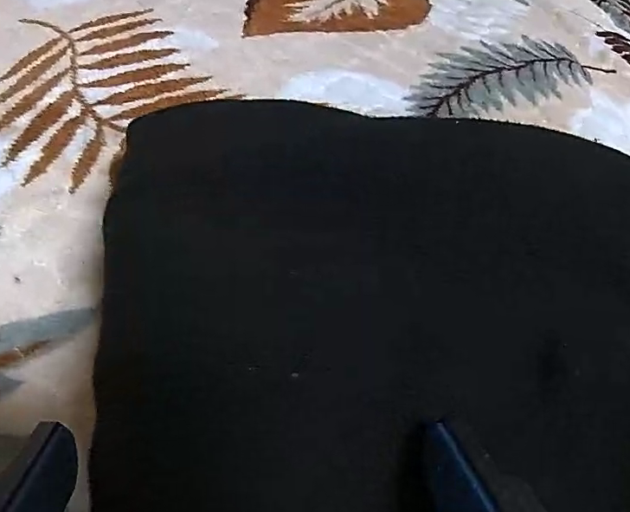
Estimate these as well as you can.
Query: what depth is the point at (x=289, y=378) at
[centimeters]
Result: I'd estimate 10.4 cm.
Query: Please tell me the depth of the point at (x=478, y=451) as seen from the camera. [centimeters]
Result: It's about 9.3 cm away.
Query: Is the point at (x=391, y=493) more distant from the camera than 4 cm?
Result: Yes
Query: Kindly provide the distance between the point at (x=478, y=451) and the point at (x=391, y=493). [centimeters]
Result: I'd say 1.9 cm.
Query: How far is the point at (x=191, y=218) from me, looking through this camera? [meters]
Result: I'd say 0.121 m.
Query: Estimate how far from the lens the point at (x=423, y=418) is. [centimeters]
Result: 10.9 cm.
